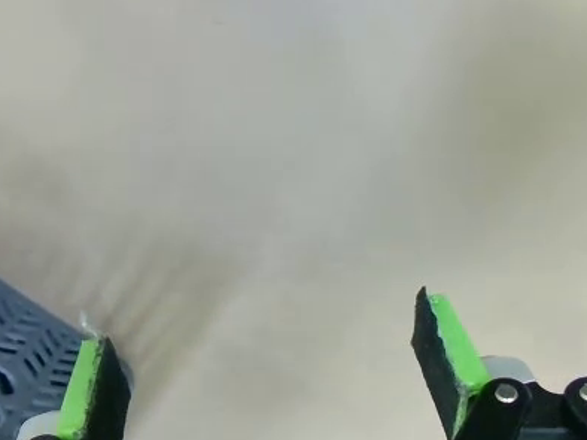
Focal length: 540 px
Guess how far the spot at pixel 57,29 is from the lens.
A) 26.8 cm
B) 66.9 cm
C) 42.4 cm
A)
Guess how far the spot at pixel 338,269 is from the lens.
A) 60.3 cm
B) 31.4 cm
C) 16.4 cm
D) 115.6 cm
B)
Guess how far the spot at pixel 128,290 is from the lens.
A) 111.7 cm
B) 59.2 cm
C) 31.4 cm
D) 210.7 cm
C)
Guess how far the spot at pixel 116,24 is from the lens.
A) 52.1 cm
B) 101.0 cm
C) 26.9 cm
C)
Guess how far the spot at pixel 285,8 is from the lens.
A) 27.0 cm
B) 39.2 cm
A)
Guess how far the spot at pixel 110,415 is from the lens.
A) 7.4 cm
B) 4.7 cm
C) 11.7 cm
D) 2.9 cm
C)
